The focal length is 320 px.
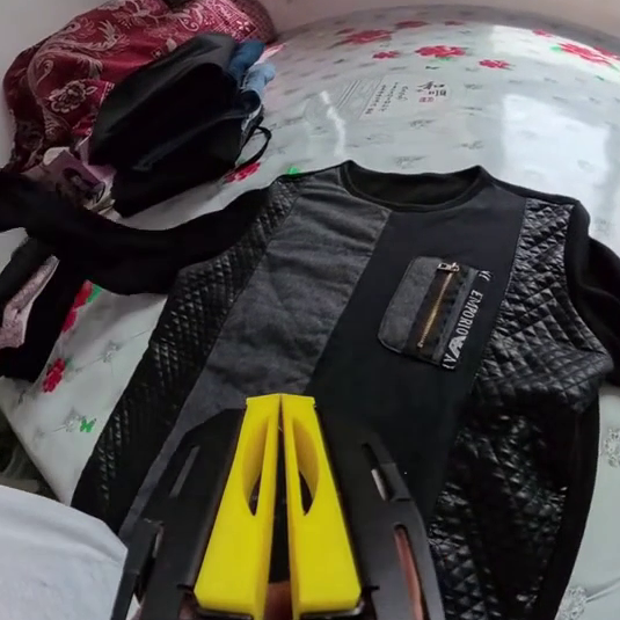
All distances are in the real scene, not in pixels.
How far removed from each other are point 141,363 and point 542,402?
0.449 meters

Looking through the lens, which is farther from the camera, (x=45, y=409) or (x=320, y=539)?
(x=45, y=409)

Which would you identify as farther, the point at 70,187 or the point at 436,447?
the point at 70,187

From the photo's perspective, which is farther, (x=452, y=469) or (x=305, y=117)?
(x=305, y=117)

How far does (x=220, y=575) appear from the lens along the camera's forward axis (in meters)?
0.048

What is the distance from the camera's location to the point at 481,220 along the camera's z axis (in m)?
0.363

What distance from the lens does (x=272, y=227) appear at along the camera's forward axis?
0.458m

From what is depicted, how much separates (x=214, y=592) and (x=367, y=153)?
1.923ft

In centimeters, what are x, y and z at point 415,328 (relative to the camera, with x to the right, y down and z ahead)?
(10.0, 1.4, 30.6)

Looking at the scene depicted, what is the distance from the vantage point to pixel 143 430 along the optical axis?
33.9 cm

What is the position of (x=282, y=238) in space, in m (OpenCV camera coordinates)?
(-0.035, -0.097, 0.440)

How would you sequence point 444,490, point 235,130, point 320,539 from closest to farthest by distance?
point 320,539
point 444,490
point 235,130

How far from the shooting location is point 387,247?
37.8 cm

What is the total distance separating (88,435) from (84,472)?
0.246ft

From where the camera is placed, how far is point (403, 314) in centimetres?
31.9

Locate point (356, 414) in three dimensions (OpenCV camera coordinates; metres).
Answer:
(0.042, 0.088, 0.272)

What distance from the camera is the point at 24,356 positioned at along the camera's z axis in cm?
51.2

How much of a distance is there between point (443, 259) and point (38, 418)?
2.322 feet

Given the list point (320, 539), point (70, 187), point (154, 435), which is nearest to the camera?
point (320, 539)

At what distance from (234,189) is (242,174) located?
0.046 m

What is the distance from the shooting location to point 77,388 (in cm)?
45.6

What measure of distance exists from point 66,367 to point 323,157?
1.988 feet

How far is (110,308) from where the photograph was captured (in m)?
0.539
